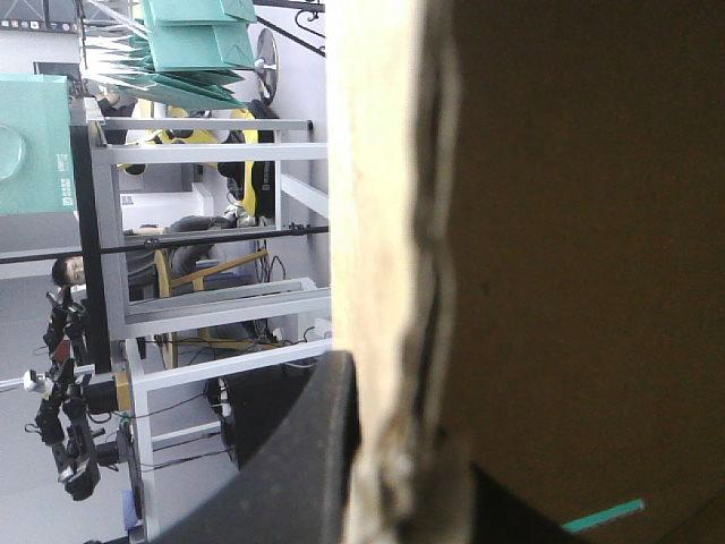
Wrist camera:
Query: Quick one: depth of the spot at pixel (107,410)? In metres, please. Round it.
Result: Roughly 1.78 metres
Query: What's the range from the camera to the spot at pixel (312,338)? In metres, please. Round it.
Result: Roughly 2.48 metres
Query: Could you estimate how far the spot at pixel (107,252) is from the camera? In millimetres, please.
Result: Roughly 1591 millimetres
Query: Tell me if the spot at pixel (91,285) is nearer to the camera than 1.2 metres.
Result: No
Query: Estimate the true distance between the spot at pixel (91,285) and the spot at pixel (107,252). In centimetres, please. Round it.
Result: Roughly 11 centimetres
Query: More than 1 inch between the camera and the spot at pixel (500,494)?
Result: Yes
